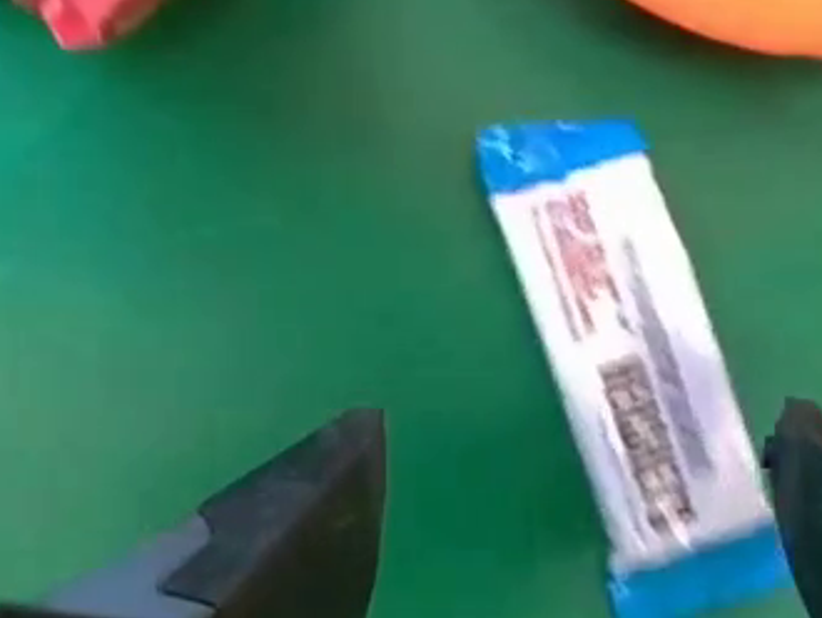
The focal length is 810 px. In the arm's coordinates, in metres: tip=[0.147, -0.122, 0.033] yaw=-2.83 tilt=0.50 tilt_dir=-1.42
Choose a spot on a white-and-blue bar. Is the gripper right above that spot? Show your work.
White-and-blue bar: at (633, 372)
Going straight down, the gripper lands at: (545, 430)
Error right in the image ~ 0.015 m
Error up in the image ~ 0.011 m
Image right, in the arm's axes = (cos(yaw), sin(yaw)) = (cos(-2.83), sin(-2.83)) = (-0.952, -0.307)
Image up, in the arm's axes = (-sin(yaw), cos(yaw)) = (0.307, -0.952)
Move = error right * image right + error up * image up = 0.015 * (-0.952, -0.307) + 0.011 * (0.307, -0.952) = (-0.011, -0.015) m
New position = tip + move = (0.147, -0.122) + (-0.011, -0.015) = (0.136, -0.137) m
Length of the move = sqrt((-0.011)**2 + (-0.015)**2) = 0.019 m
Lined up (within 0.02 m)? 0.019 < 0.02, so yes
